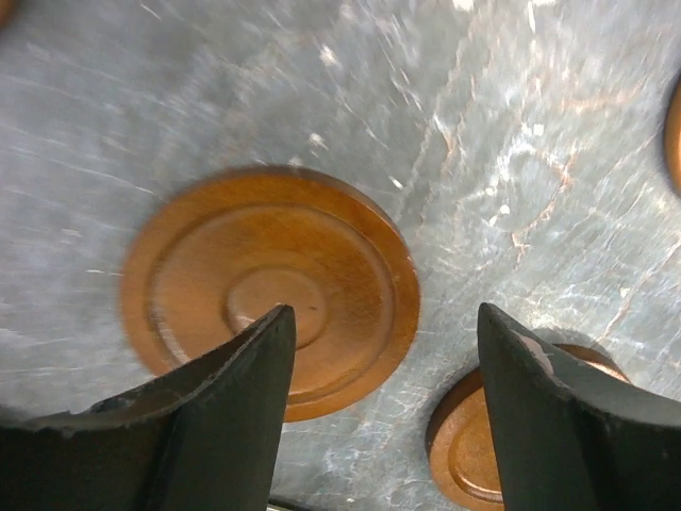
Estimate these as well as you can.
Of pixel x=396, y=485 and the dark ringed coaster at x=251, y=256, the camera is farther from pixel x=396, y=485.
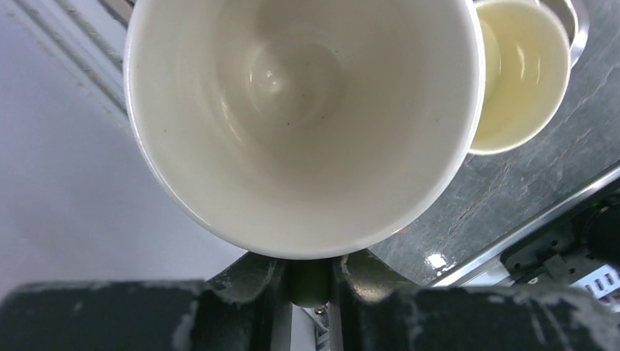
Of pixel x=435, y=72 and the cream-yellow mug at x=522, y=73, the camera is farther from the cream-yellow mug at x=522, y=73.
